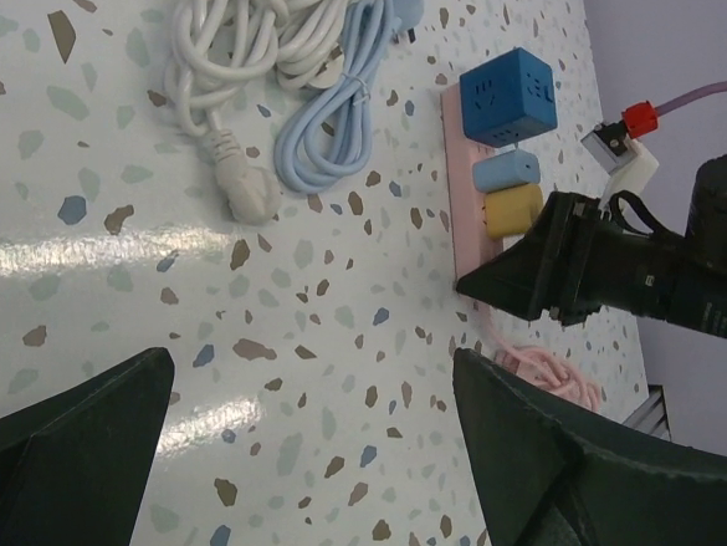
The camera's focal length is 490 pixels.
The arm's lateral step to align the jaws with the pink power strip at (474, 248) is thirteen centimetres to the right.
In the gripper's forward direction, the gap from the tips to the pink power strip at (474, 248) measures twenty-three centimetres.
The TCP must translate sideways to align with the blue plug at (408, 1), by seven centimetres to the right.
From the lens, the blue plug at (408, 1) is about thirty-nine centimetres away.
